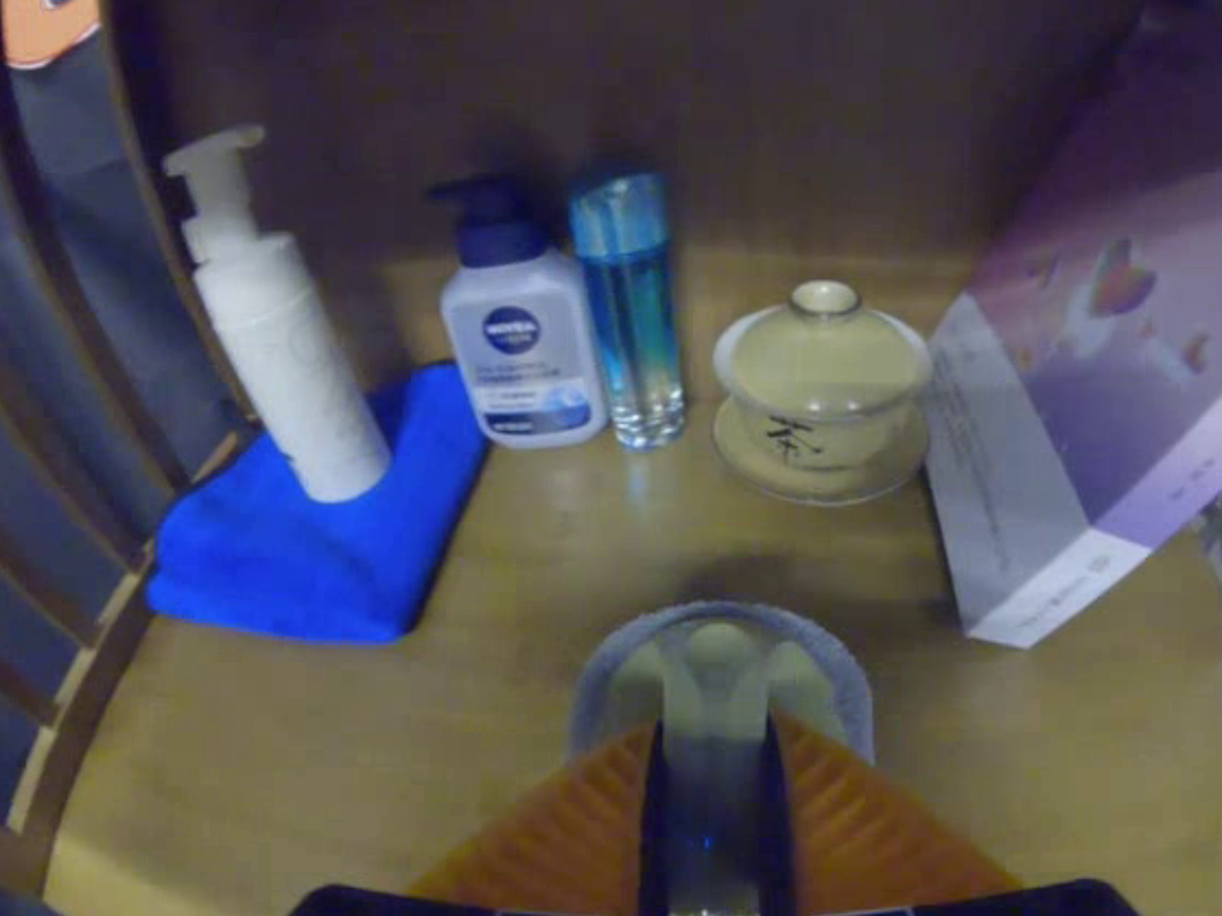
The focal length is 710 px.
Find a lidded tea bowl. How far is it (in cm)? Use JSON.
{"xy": [820, 385], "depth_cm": 23.5}
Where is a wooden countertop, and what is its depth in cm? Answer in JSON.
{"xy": [320, 742], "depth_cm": 18.8}
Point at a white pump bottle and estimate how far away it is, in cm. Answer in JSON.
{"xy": [280, 337], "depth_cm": 22.4}
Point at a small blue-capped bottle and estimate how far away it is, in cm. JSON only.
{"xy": [519, 333], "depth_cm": 25.7}
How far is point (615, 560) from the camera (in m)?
0.252
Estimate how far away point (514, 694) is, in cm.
20.8
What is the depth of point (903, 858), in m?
0.084
